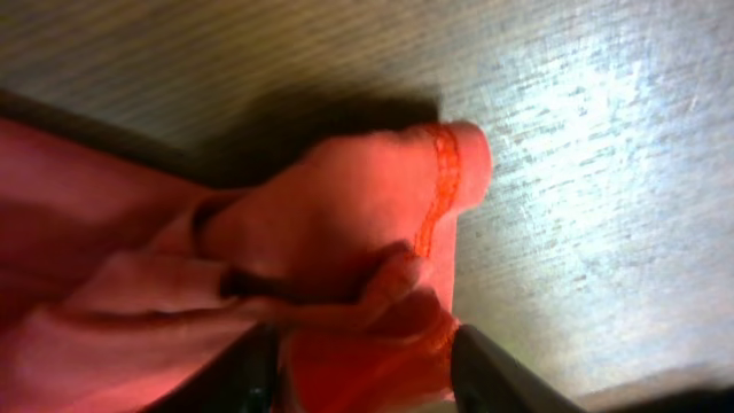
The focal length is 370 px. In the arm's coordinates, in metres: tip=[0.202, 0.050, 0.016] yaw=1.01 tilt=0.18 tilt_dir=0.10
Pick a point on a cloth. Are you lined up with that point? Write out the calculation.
Cloth: pixel (151, 262)
Spot straight below the gripper: (362, 341)
Offset right in the picture ≈ -0.045 m
Offset up in the picture ≈ 0.026 m
Picture right, in the arm's axes = (cos(yaw), sin(yaw)) = (cos(1.01), sin(1.01)) = (0.532, 0.847)
Picture up, in the arm's axes = (-sin(yaw), cos(yaw)) = (-0.847, 0.532)
Move = offset right × picture right + offset up × picture up = -0.045 × (0.532, 0.847) + 0.026 × (-0.847, 0.532) = (-0.046, -0.024) m
New position = tip + move = (0.202, 0.050) + (-0.046, -0.024) = (0.156, 0.026) m
Length of the move = √((-0.046)² + (-0.024)²) = 0.052 m
Lined up (within 0.02 m)? 0.052 ≥ 0.02, so no
